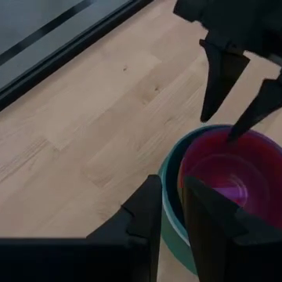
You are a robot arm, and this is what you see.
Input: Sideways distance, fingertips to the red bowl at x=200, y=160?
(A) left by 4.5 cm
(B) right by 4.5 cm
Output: B
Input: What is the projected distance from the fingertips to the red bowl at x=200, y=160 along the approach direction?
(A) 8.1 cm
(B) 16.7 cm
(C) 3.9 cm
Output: B
